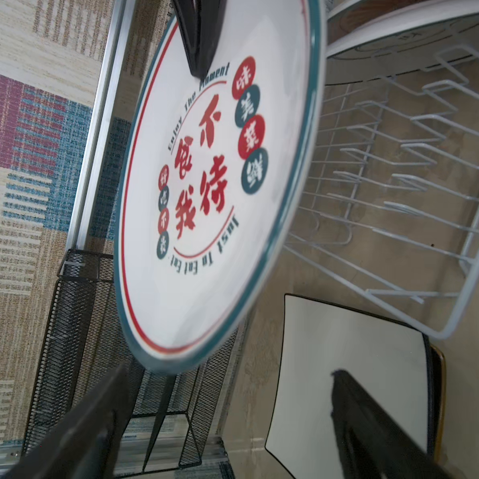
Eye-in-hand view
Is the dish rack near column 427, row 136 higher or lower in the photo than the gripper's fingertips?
higher
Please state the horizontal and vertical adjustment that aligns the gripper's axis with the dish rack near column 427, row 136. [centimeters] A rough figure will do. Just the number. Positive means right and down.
[24, -4]
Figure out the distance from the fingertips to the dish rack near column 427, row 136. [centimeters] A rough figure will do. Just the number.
36
